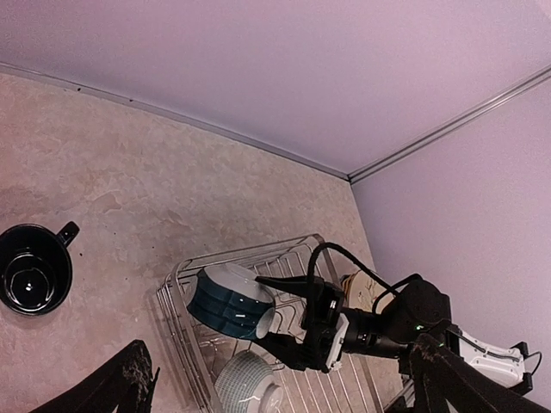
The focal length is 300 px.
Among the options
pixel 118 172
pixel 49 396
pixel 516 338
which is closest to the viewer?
pixel 49 396

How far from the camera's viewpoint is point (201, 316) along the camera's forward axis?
12.26 inches

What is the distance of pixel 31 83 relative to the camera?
0.340m

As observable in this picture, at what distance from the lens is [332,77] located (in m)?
0.576

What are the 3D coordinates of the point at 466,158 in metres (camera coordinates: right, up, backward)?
(0.591, 0.151, -0.814)

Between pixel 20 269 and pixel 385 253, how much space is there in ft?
3.190

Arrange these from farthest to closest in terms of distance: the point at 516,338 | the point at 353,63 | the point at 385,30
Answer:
the point at 516,338 → the point at 353,63 → the point at 385,30

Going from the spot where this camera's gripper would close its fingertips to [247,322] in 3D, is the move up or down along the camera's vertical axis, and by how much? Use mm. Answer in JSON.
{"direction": "down", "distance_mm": 74}

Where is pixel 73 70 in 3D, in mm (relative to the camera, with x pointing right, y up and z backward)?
(-341, 230, -396)

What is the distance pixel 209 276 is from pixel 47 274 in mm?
197

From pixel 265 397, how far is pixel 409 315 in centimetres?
19.0

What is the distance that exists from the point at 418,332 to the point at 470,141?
0.781 meters

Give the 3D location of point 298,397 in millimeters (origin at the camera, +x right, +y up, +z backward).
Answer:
(40, -352, -485)

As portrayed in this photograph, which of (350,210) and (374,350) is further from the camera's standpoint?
(350,210)

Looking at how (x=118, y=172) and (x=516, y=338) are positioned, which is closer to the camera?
(x=118, y=172)

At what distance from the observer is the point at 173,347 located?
373 mm

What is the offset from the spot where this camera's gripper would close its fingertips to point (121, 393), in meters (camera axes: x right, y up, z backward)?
(-0.048, -0.006, 0.022)

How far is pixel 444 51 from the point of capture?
53.7 cm

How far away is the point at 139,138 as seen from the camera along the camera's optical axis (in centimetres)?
46.9

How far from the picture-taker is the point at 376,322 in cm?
32.1

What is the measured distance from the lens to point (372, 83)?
617mm

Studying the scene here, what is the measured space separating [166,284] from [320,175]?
588 mm

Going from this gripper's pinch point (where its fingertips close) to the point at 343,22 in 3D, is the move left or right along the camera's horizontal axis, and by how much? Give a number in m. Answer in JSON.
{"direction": "right", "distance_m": 0.114}

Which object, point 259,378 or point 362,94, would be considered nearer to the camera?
point 259,378

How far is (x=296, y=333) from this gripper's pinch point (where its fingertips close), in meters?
0.493

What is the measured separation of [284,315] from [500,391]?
1.698 ft

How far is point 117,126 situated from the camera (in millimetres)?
444
